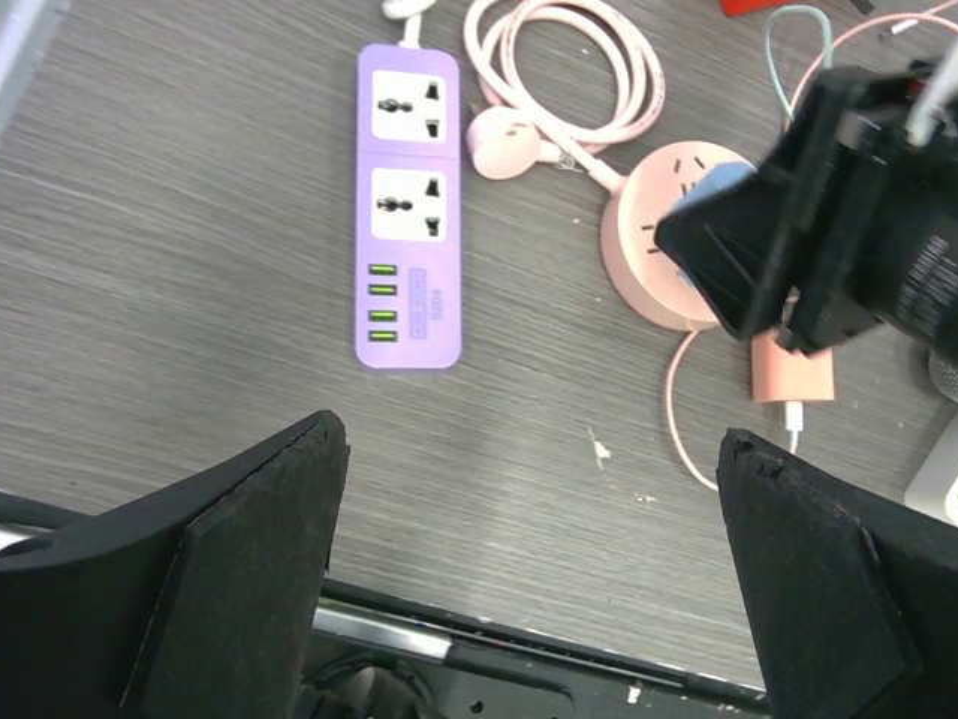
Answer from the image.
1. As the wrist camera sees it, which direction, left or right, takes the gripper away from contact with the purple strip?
right
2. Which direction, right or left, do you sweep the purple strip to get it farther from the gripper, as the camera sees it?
left
